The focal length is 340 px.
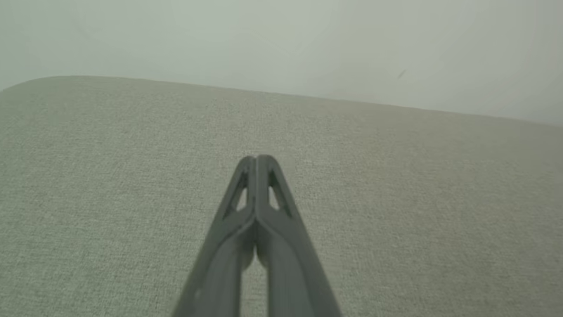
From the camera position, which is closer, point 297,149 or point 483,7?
point 297,149

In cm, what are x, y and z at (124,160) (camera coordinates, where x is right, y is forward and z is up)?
(-13.7, 28.8, -0.2)

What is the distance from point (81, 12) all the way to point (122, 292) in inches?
22.06

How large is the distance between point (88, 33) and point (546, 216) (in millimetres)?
692

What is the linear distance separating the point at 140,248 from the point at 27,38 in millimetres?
590

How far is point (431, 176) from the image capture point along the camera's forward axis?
1.071 ft

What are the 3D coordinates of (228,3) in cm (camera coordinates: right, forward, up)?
(-9.0, 57.1, 26.4)

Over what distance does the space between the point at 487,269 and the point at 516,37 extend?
55.1 cm

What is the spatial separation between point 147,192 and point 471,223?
0.26 m

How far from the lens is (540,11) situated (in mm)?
602

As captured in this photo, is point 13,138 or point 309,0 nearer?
point 13,138

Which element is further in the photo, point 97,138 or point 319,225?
point 97,138

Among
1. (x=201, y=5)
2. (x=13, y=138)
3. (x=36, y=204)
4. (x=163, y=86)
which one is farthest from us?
(x=201, y=5)

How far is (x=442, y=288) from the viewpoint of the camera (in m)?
0.23

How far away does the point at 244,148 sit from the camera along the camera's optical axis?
0.32m

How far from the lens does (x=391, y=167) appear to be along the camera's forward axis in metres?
0.33

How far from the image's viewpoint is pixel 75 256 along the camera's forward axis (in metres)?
0.20

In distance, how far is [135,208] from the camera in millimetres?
243

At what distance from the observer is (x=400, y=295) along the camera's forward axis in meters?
0.22

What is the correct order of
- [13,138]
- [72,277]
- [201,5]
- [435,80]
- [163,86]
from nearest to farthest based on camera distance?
[72,277] → [13,138] → [163,86] → [201,5] → [435,80]

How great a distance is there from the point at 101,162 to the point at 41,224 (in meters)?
0.08

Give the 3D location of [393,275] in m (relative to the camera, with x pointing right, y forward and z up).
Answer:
(0.074, 0.229, -0.077)

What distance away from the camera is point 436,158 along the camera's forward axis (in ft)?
1.17
